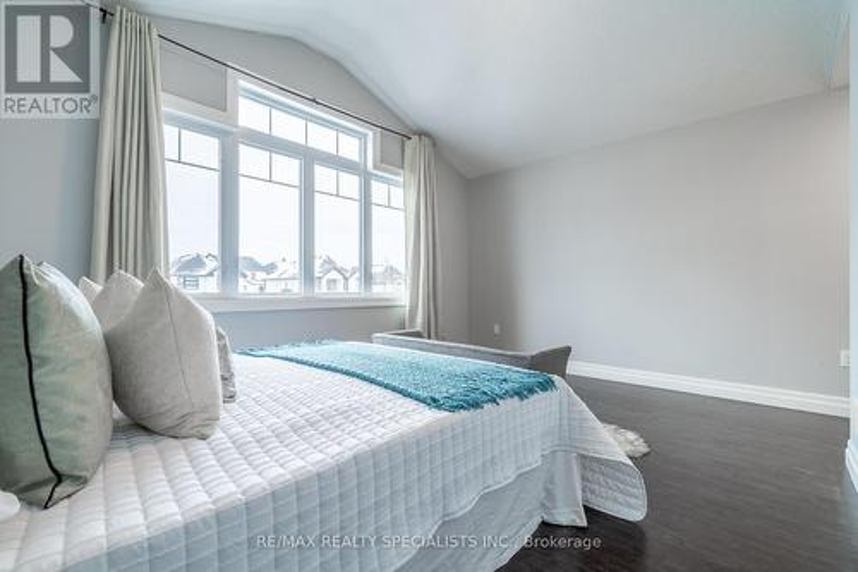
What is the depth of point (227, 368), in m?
1.305
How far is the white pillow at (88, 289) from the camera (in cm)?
138.5
